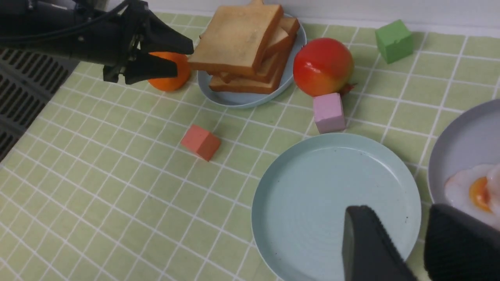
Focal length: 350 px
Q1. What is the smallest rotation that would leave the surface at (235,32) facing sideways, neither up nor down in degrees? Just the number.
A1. 89

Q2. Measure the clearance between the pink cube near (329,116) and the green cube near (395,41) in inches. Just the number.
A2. 3

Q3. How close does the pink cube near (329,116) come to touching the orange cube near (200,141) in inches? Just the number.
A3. 6

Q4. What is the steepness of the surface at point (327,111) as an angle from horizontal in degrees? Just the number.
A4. 5

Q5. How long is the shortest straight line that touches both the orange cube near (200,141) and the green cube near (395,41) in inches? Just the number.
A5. 10

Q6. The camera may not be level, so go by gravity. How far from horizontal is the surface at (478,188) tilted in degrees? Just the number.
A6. 11

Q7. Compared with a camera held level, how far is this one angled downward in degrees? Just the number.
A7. 51

